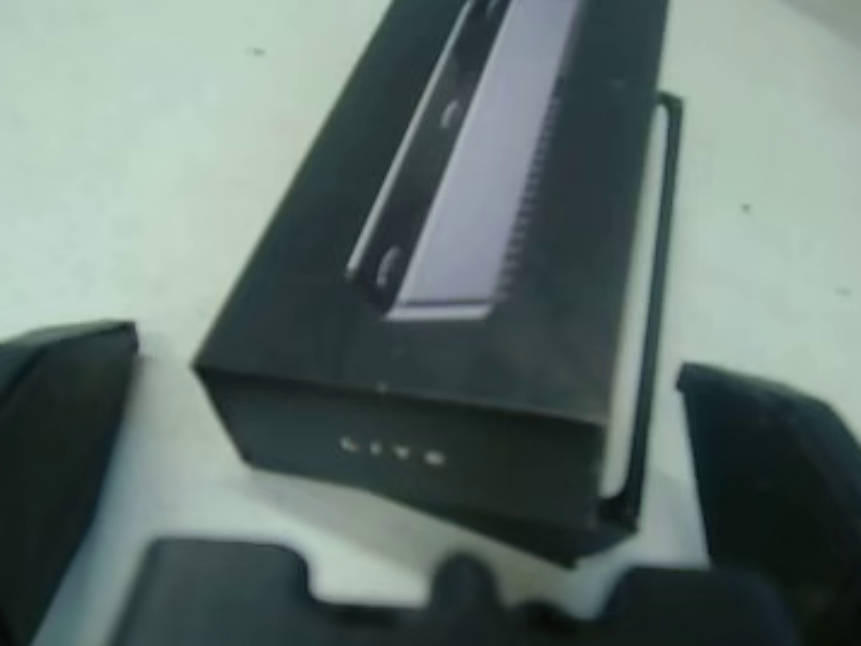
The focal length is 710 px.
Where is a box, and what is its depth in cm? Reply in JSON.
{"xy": [412, 344], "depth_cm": 9.6}
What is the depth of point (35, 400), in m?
0.09
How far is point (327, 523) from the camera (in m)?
0.11
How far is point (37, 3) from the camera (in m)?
0.14
